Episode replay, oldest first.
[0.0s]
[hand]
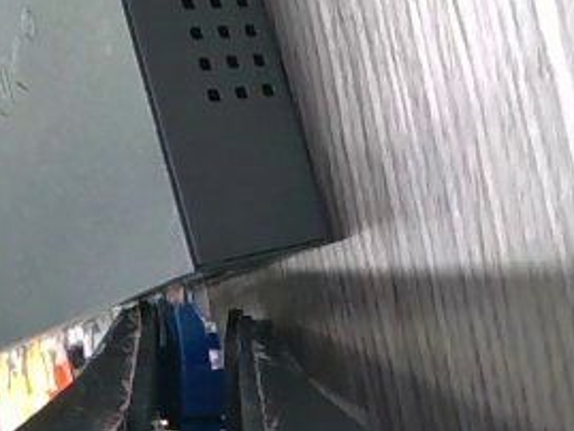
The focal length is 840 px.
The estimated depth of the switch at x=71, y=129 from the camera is 144 millimeters.
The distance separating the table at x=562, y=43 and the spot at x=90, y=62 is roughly 73 millimeters.
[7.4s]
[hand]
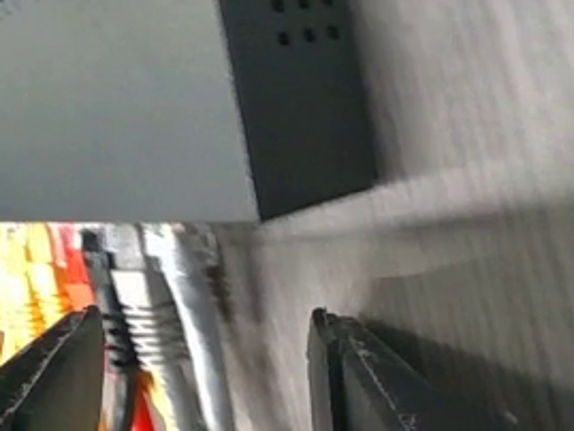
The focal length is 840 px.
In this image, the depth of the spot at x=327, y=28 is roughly 131 millimeters.
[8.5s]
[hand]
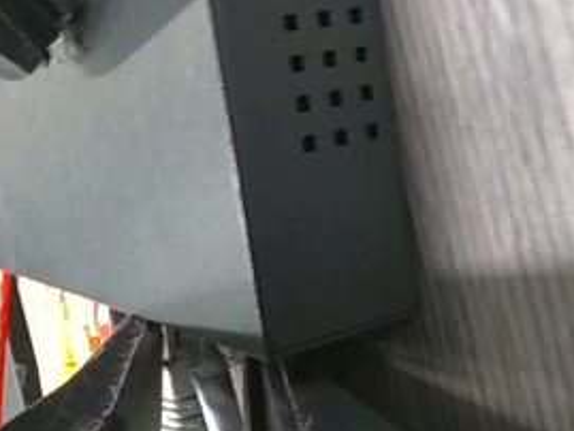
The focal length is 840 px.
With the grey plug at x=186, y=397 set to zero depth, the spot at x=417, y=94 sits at -39 millimeters.
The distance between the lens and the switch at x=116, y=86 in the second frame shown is 142 millimeters.
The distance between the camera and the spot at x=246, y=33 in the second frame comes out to 120 millimeters.
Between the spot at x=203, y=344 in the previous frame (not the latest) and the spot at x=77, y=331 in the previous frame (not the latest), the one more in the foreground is the spot at x=77, y=331 in the previous frame (not the latest).
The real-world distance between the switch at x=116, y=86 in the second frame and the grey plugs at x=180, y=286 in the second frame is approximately 39 millimeters.
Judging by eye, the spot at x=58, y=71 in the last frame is 145 millimeters from the camera.
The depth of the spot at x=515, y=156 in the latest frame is 97 millimeters.
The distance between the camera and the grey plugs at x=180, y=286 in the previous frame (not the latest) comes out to 156 millimeters.
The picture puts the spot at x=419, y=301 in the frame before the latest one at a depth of 137 millimeters.
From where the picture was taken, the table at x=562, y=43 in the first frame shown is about 96 millimeters away.
